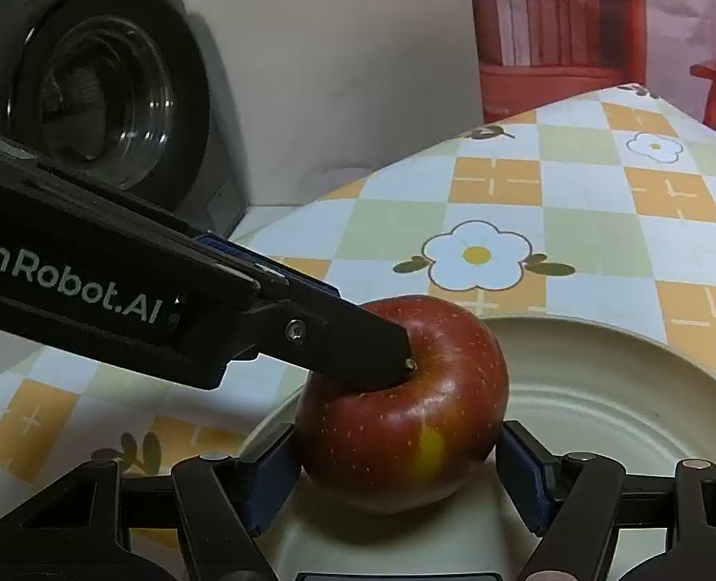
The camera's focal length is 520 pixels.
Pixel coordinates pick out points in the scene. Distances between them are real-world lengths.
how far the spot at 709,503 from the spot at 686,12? 0.634 meters
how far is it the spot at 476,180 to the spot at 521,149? 0.051 meters
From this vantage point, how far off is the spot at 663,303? 0.214 meters
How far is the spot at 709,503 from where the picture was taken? 0.071 meters
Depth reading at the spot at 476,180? 0.314 meters
